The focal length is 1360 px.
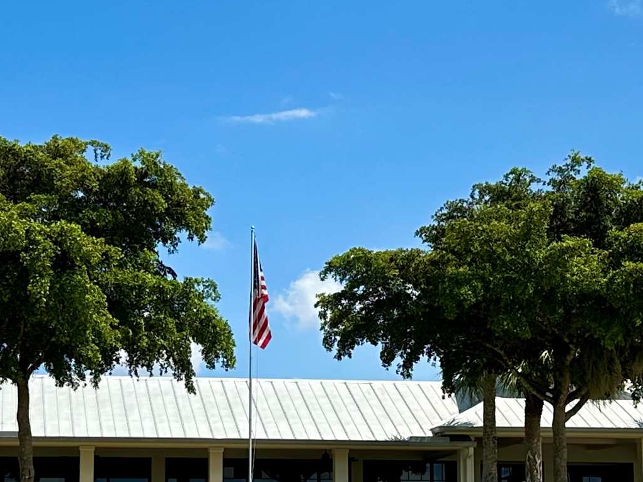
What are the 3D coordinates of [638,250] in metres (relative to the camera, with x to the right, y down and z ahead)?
(5.74, 0.19, 25.08)

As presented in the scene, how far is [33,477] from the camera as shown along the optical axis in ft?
91.0

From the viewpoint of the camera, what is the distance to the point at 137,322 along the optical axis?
73.7 ft

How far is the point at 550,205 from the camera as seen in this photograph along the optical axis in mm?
26562

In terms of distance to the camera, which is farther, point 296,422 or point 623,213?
point 296,422

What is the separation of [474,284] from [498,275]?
619 mm

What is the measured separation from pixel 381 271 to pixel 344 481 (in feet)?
25.5

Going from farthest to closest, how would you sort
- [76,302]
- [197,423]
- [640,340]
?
[197,423] > [640,340] > [76,302]

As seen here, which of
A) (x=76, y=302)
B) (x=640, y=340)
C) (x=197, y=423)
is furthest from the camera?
(x=197, y=423)

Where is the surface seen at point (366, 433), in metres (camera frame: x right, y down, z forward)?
(1.09, 4.59, 32.26)

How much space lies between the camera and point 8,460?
108 feet

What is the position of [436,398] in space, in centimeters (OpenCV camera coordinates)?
(307, 421, 3620)

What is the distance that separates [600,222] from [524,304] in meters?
3.03

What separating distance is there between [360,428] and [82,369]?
32.7 feet

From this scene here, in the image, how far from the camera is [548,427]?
3275 cm

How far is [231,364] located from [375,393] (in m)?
12.7

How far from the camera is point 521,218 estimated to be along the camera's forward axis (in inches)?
996

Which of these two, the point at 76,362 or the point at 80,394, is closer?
the point at 76,362

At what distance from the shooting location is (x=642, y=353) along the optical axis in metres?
25.9

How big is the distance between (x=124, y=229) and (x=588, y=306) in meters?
8.37

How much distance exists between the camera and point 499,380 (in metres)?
32.1

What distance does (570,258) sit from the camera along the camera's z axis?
24578 millimetres

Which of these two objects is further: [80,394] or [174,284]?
[80,394]
